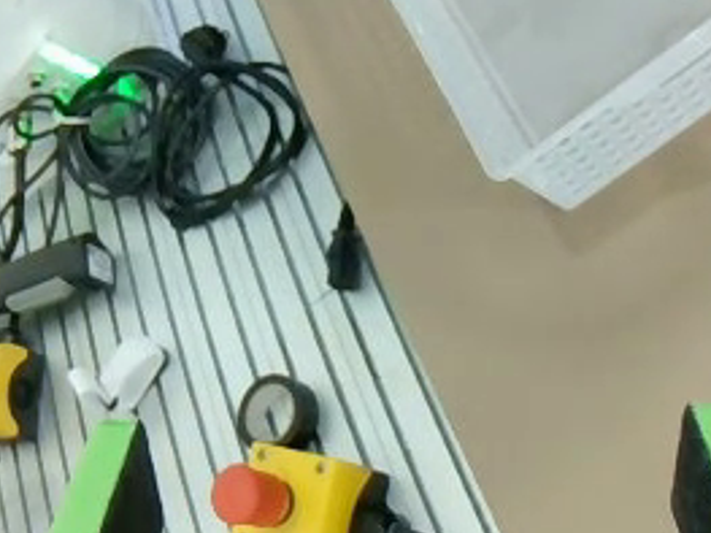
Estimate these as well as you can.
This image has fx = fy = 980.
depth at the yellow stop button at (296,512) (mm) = 606
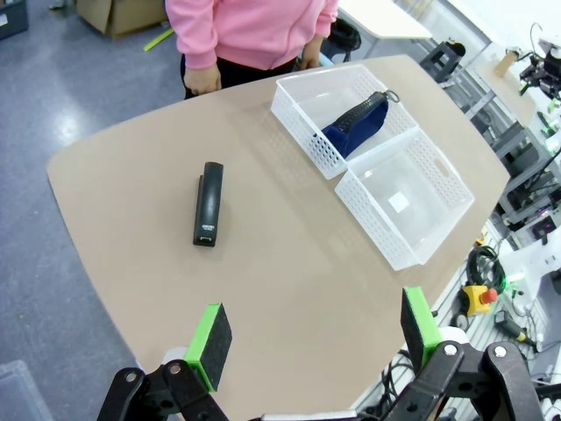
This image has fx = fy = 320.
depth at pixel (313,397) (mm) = 408
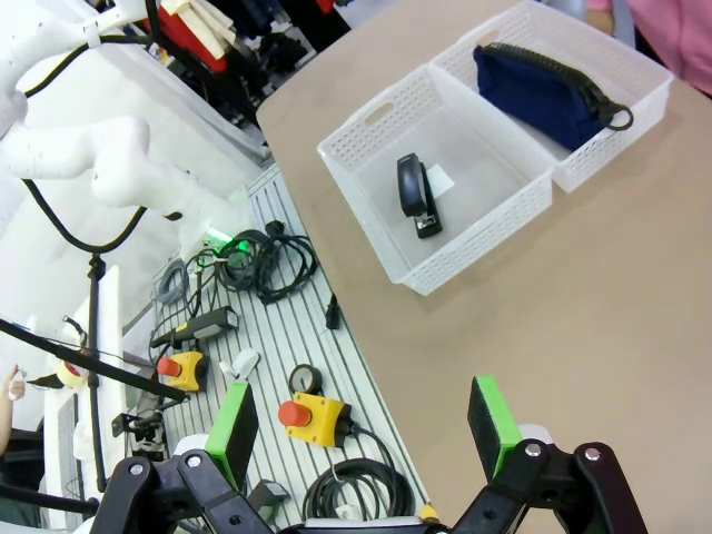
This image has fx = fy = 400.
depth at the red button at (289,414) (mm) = 560
